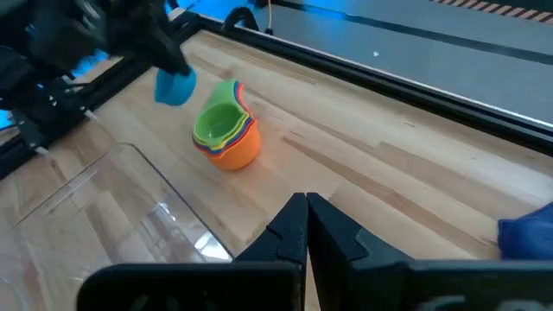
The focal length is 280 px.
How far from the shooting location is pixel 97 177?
45.6 cm

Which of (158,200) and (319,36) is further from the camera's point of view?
(319,36)

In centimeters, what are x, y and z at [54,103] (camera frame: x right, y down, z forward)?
(-43.9, -10.1, 53.4)

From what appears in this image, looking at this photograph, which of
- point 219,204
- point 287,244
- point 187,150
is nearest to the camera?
point 287,244

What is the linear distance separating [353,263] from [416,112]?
359 millimetres

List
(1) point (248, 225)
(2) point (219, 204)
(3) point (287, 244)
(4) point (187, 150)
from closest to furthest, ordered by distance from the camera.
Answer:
(3) point (287, 244)
(1) point (248, 225)
(2) point (219, 204)
(4) point (187, 150)

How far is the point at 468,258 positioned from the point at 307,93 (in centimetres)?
29.9

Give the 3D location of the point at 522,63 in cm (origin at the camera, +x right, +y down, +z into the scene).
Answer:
(125.3, -48.3, 145.3)

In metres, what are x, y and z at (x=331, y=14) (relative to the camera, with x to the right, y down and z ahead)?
(0.378, -1.093, 2.156)

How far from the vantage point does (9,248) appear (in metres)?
0.413

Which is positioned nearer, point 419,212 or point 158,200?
point 419,212

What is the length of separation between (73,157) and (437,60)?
177.7 centimetres

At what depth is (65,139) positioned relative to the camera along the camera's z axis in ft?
1.781

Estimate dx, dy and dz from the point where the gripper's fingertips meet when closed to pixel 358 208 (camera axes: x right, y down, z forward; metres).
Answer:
(0.074, 0.040, 0.205)

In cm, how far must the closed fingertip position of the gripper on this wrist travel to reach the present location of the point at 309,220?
2.5

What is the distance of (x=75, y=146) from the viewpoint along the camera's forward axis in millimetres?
520

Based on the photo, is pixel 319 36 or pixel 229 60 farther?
pixel 319 36

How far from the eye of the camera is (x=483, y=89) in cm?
141.9

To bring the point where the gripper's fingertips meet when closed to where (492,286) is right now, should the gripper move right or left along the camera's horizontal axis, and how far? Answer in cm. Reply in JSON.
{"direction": "right", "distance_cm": 1.6}

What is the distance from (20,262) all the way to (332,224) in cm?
51.4

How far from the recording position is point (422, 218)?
29.0 cm

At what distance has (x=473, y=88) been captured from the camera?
1439mm

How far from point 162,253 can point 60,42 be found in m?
0.245

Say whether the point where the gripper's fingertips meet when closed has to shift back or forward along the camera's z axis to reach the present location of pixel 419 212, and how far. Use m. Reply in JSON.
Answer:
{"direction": "forward", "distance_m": 0.186}

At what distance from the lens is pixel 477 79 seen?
1.467m

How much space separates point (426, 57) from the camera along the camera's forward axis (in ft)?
5.413

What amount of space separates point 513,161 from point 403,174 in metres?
0.112
